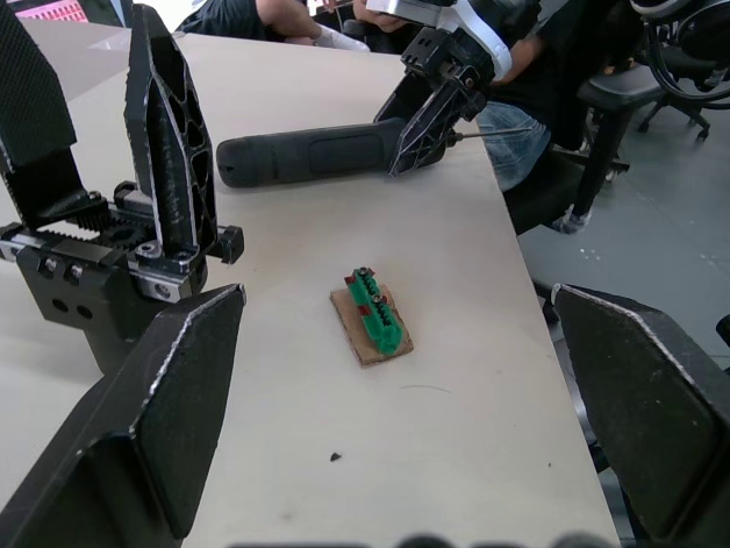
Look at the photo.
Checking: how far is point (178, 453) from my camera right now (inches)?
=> About 2.7 inches from the camera.
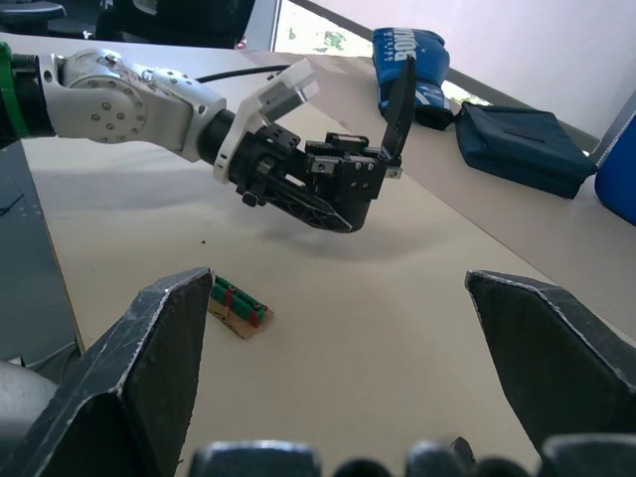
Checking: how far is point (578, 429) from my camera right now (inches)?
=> About 2.6 inches from the camera.
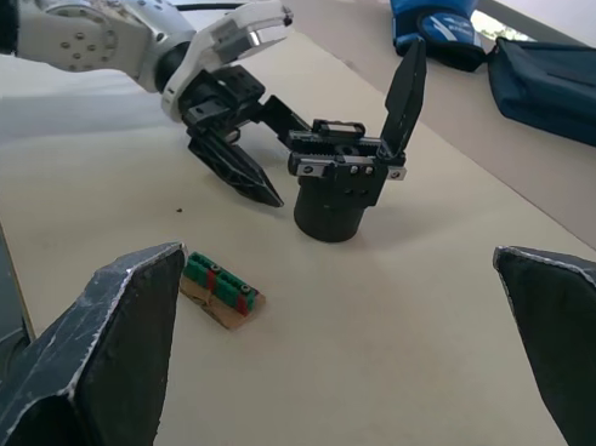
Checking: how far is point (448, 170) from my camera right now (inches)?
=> About 17.1 inches from the camera.
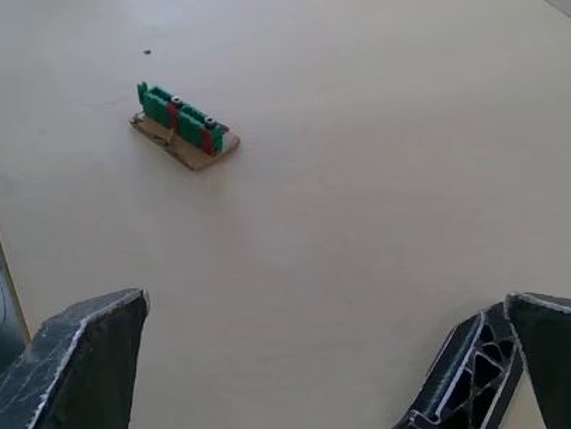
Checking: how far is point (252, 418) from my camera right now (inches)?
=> About 6.9 inches from the camera.
